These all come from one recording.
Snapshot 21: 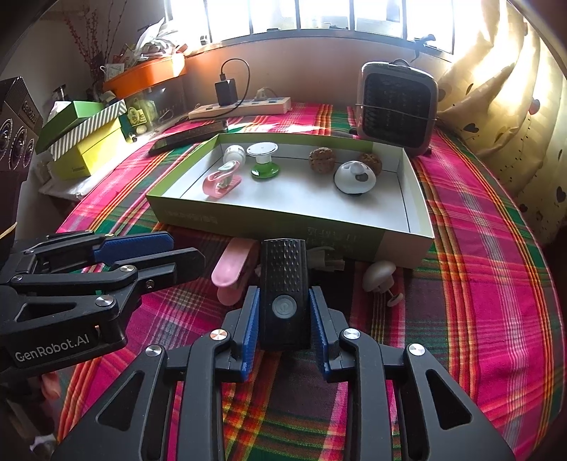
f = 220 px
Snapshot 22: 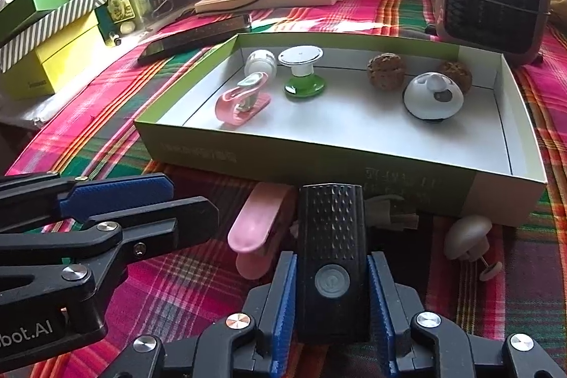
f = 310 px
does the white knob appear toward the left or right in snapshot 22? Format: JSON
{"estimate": "right"}
